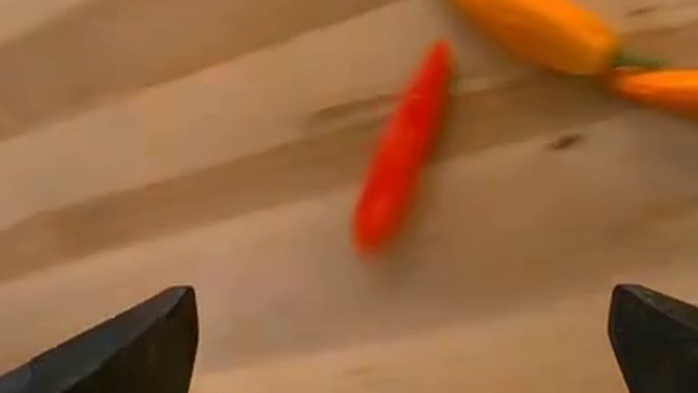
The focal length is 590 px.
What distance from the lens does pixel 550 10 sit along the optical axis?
0.139 meters

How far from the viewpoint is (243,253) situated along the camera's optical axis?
0.578 ft

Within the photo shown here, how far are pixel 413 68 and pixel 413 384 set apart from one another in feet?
0.286

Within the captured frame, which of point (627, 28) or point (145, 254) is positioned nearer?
point (627, 28)

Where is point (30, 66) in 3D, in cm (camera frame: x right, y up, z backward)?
(-10.1, 4.1, -19.1)

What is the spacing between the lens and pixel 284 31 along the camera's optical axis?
0.551 ft

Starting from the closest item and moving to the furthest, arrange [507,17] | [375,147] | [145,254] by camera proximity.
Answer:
[507,17]
[375,147]
[145,254]

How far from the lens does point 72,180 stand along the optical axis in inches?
7.48

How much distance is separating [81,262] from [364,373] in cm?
9.8

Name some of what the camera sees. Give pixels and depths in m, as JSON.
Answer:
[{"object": "red pepper", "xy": [401, 148], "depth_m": 0.154}]

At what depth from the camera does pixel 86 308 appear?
192mm

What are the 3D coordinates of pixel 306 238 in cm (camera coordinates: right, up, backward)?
(-1.2, -1.2, -17.1)

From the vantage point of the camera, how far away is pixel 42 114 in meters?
0.191

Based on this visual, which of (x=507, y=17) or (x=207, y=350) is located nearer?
(x=507, y=17)

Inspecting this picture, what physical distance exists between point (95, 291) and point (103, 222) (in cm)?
2.3

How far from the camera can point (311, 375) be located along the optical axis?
0.569 ft

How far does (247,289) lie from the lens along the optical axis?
0.580ft

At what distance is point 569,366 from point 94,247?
0.146 meters
